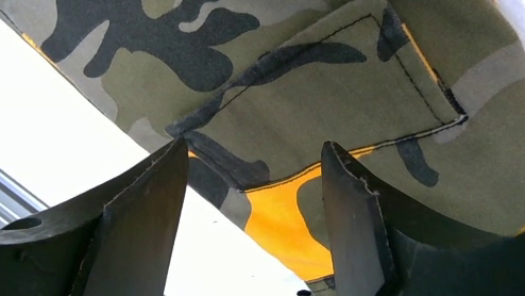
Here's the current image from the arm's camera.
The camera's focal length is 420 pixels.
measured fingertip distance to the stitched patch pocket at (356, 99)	4.6 centimeters
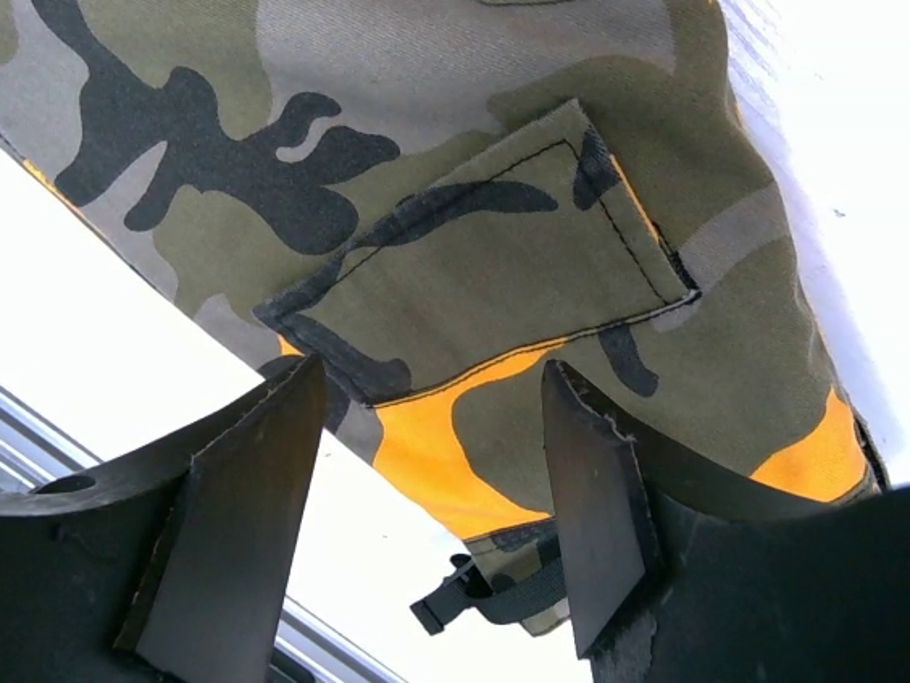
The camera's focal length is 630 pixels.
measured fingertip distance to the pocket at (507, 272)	3.9 centimeters
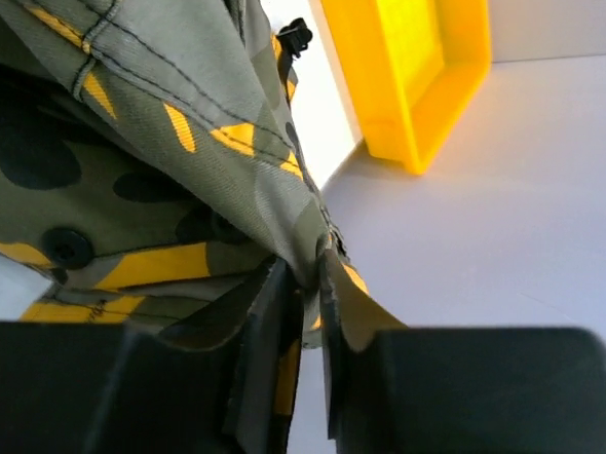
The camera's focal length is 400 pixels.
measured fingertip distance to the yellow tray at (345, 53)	27.2 centimeters
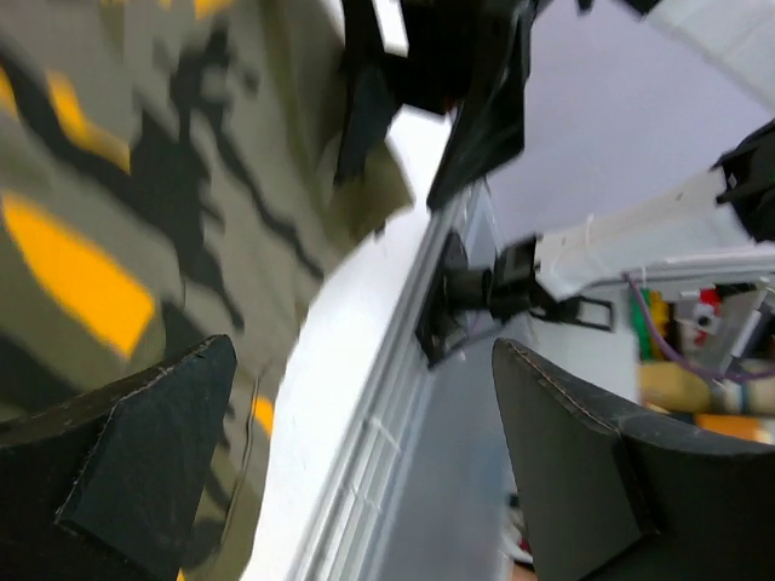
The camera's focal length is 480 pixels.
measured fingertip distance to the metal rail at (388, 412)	37.3 centimeters
